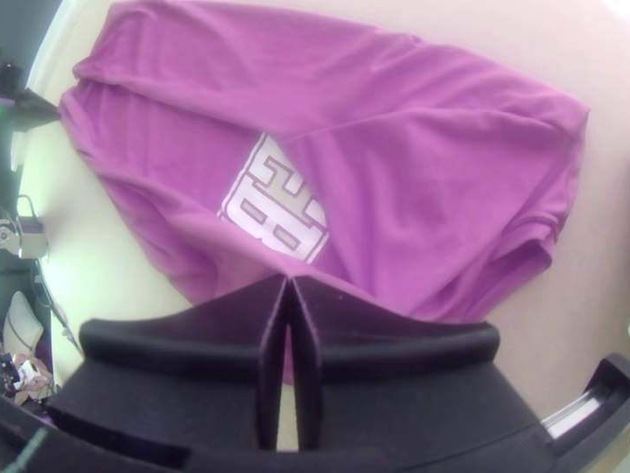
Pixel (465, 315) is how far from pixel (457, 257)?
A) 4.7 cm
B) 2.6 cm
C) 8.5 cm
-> A) 4.7 cm
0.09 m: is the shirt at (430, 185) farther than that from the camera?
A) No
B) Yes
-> B) Yes
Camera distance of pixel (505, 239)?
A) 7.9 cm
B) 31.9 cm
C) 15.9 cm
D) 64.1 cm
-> C) 15.9 cm
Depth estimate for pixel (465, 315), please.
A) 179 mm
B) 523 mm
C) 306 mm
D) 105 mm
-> A) 179 mm
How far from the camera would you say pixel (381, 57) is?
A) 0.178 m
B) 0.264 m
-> A) 0.178 m
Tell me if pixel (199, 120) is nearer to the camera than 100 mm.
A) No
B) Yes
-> A) No
